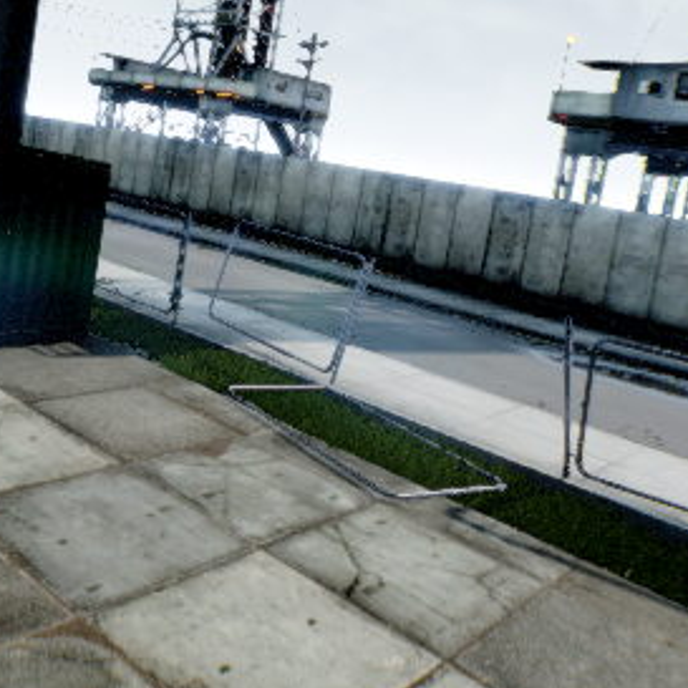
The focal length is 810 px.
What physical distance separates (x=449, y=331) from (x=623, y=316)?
233 inches

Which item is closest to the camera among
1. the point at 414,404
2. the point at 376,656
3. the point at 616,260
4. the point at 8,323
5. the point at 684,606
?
the point at 376,656

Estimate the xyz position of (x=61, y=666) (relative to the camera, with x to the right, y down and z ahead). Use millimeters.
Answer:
(-1934, 2141, 5604)

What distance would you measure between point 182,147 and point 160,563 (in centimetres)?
2872

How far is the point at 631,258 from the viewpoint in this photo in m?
24.0

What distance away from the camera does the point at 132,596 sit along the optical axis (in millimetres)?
6586

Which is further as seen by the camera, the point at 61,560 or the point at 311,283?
the point at 311,283

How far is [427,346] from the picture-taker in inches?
746

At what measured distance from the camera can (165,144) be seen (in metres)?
34.0

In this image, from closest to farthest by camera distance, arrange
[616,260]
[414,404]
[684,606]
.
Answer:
[684,606], [414,404], [616,260]

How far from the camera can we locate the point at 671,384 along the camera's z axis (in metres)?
20.0

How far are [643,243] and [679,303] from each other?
182 cm

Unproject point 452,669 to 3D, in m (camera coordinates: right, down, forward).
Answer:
(0.73, 2.37, 6.78)

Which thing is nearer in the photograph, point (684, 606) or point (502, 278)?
point (684, 606)

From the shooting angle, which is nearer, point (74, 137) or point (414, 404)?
point (414, 404)

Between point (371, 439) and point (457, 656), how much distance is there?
15.3 feet

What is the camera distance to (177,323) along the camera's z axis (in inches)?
612

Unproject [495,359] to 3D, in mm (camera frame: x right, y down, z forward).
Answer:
(3198, 182, 19022)

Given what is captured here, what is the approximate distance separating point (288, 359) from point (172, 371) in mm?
2544

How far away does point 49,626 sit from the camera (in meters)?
5.96

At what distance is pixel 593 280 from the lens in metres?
24.6

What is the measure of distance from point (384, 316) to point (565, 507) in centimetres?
1146

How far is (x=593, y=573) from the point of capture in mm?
8985
